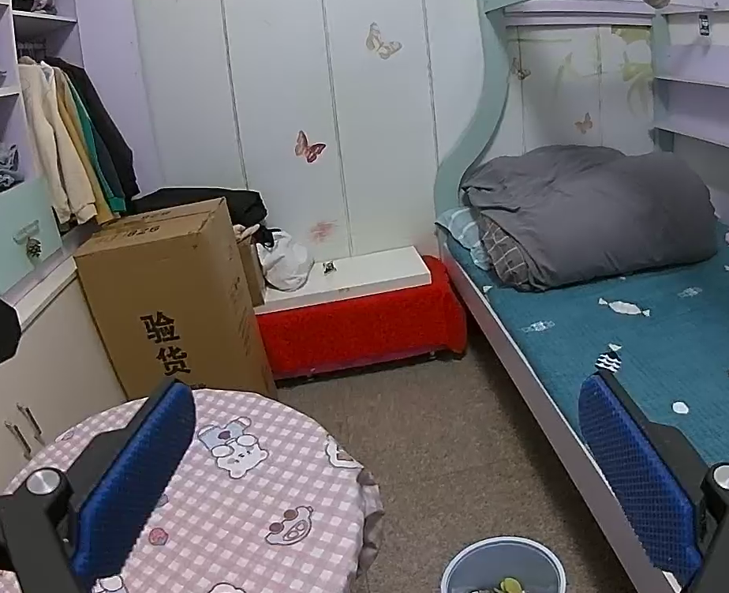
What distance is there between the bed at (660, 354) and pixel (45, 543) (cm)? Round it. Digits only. 132
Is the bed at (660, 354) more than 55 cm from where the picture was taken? Yes
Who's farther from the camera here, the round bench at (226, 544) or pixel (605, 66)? pixel (605, 66)
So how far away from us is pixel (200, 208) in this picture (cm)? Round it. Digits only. 145
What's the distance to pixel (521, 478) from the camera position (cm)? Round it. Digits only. 135
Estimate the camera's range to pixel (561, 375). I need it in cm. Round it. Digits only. 112
